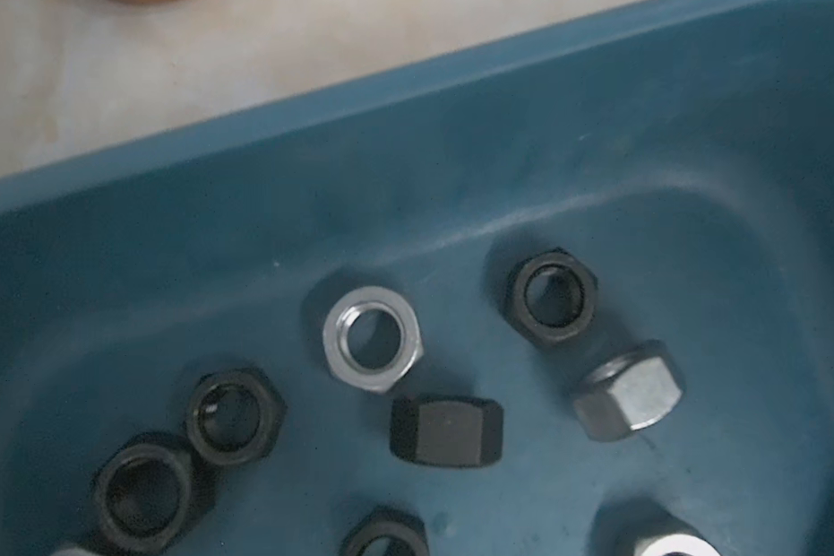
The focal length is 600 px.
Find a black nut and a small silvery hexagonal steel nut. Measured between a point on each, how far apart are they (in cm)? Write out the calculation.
Black nut: pixel (156, 482), depth ≈ 14.1 cm
Small silvery hexagonal steel nut: pixel (628, 393), depth ≈ 13.3 cm
Offset across the image ≈ 10.9 cm
Depth offset = 14.1 − 13.3 = 0.8 cm
Total distance = √(offset across the image² + depth offset²) = √(10.9² + 0.8²) = 10.9 cm
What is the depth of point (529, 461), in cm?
14.8
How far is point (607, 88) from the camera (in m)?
0.113
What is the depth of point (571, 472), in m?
0.148
